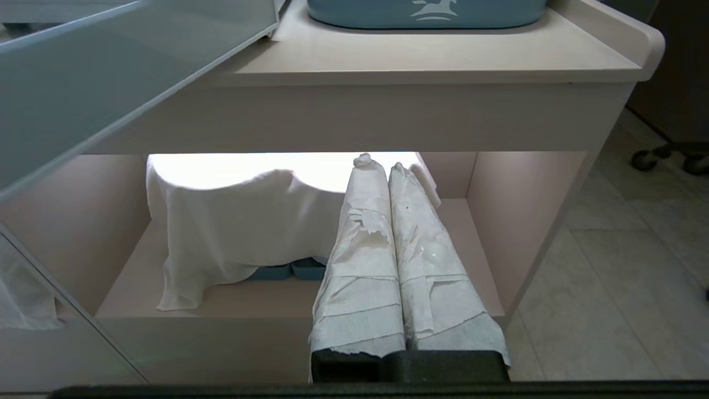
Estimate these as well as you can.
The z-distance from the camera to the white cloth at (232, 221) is 646 millimetres.
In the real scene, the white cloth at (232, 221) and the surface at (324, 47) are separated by 369 millimetres, point to point.
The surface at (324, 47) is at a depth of 407 millimetres.
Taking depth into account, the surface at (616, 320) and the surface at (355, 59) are 1219 millimetres apart.
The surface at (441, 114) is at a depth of 399 millimetres.
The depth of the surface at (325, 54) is 396 millimetres.
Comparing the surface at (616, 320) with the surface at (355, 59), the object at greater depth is the surface at (616, 320).
